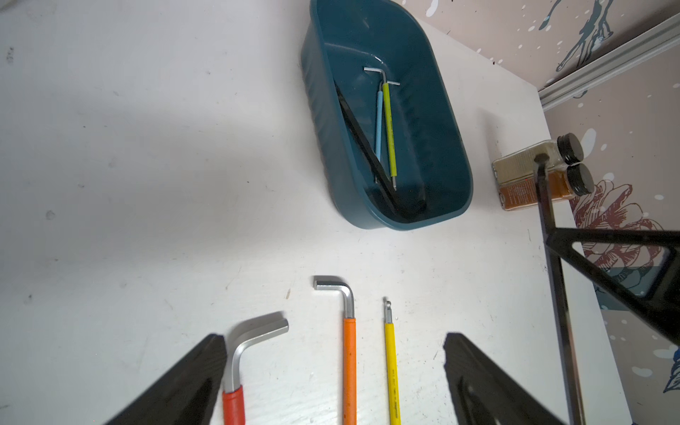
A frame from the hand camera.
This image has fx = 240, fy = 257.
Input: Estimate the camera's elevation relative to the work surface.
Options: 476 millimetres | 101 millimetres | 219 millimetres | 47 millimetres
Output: 219 millimetres
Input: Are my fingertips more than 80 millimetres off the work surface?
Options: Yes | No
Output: Yes
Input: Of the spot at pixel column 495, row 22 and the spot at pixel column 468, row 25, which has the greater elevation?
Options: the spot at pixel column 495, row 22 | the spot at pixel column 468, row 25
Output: the spot at pixel column 495, row 22
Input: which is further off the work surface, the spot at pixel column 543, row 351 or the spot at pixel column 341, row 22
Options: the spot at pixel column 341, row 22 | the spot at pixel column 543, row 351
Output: the spot at pixel column 341, row 22
